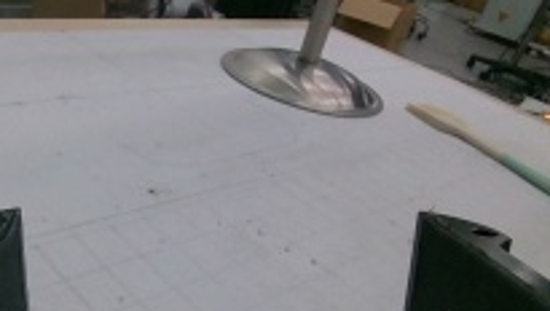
The camera is separated from the stand at pixel column 299, row 81 by 53cm.
As far as I can tell, the spot at pixel column 213, row 54 is 55cm from the camera.
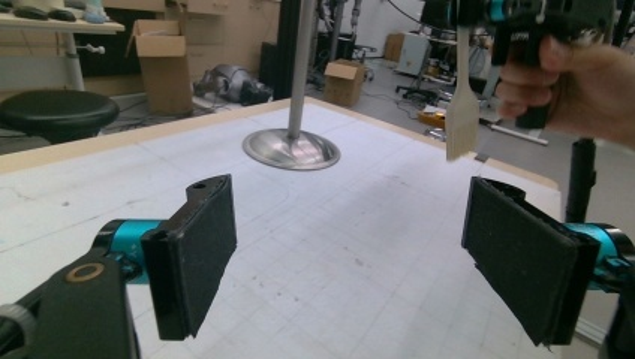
The camera is separated from the spot at pixel column 222, row 96 by 249cm.
As far as I can tell, the spot at pixel column 120, row 150 is 42cm from the camera.
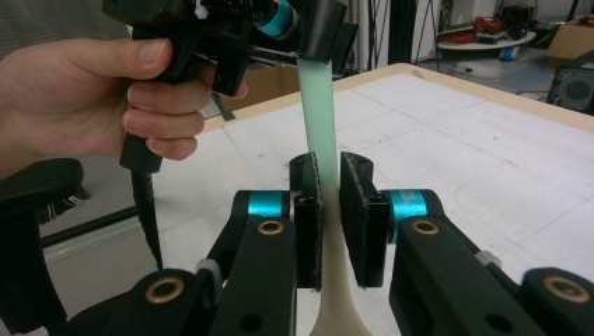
The camera is separated from the spot at pixel column 551, row 80 by 211cm.
As far as I can tell, the spot at pixel column 185, row 202 is 36cm from the camera.
